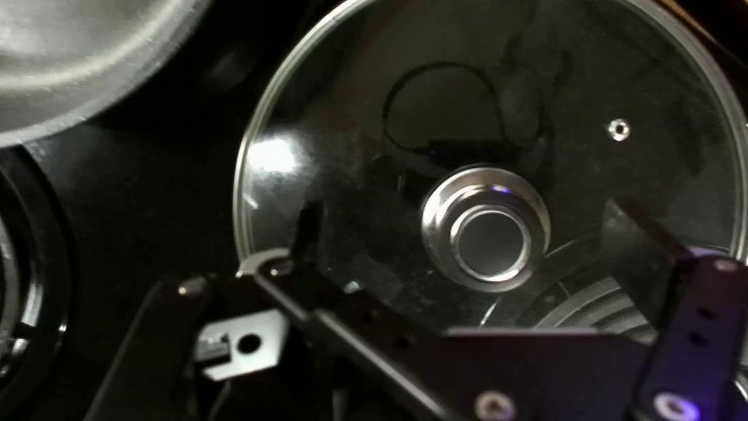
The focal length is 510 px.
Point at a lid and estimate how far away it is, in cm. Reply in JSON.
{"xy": [500, 96], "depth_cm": 27.1}
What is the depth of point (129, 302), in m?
0.306
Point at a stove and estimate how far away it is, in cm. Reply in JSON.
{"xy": [96, 204], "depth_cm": 29.8}
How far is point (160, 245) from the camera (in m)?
0.300
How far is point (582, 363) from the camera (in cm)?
8.9
